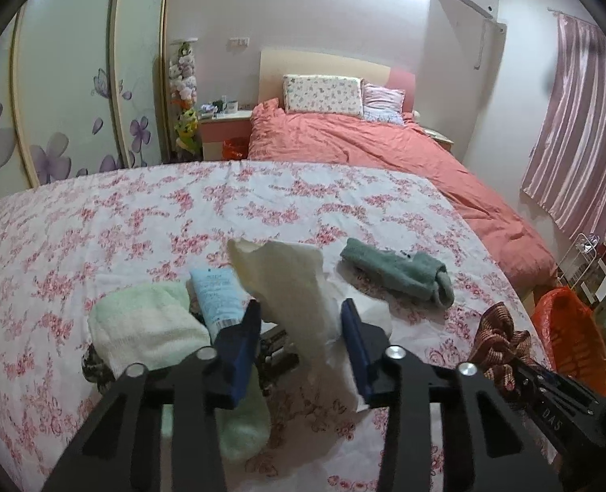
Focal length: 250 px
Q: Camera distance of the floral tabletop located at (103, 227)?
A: approx. 232 millimeters
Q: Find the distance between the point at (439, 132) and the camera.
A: approx. 2268 millimeters
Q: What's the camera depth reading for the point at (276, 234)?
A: approx. 252 millimeters
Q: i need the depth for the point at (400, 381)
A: approx. 61 millimeters
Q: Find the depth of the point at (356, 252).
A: approx. 218 millimeters
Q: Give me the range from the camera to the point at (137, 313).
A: approx. 109 millimeters
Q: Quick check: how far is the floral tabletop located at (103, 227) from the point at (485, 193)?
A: approx. 1550 millimeters
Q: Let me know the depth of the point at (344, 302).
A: approx. 111 millimeters
